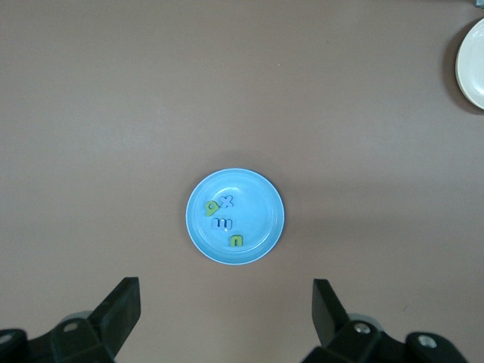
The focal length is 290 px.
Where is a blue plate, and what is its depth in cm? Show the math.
Position in the image: (234, 208)
Endpoints: (186, 216), (283, 216)
Apparent size = 283 − 186 = 97 px
Actual size ≈ 19.8 cm
Distance = focal length × actual size ÷ apparent size = 290 × 19.8 ÷ 97 = 59.2 cm
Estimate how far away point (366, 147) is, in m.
0.616
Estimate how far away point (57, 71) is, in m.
0.579
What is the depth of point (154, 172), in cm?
60.5
